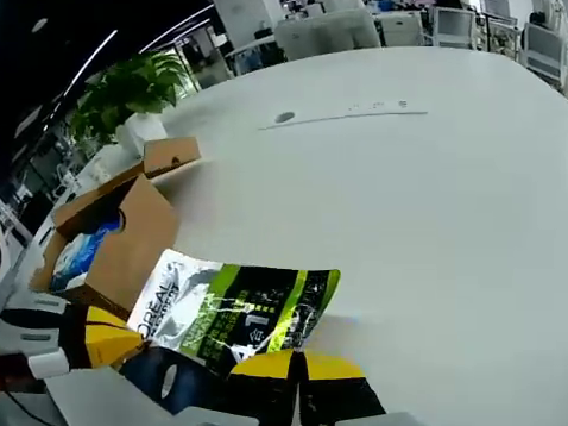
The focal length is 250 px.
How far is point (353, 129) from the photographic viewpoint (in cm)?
34.0

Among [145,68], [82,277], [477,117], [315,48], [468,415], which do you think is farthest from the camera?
[315,48]

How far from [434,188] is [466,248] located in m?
0.075

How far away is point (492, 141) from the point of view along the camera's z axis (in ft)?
0.763

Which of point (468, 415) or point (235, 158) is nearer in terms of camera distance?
point (468, 415)

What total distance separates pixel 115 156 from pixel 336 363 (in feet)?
3.748

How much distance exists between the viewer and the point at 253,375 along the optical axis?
0.078 meters

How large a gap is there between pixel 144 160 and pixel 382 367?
1.018ft

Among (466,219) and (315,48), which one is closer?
(466,219)

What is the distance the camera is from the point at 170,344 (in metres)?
0.142

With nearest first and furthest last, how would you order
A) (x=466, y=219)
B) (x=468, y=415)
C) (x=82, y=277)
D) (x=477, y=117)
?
(x=468, y=415), (x=466, y=219), (x=82, y=277), (x=477, y=117)

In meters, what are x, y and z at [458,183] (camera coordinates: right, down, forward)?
(0.175, -0.033, 0.209)

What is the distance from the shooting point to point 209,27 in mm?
4465

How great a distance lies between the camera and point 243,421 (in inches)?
1.96

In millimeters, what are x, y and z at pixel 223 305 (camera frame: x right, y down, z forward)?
(-39, 59, 151)

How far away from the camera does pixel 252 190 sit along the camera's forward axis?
0.311 m

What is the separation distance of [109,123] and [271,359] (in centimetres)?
61.5

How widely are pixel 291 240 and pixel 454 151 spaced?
21.9cm

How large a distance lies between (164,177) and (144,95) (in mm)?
280

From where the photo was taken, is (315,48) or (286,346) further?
(315,48)

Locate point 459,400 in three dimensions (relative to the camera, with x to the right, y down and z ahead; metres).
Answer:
(0.107, 0.112, 0.092)

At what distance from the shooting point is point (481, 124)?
0.261 m

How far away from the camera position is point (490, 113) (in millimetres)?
273
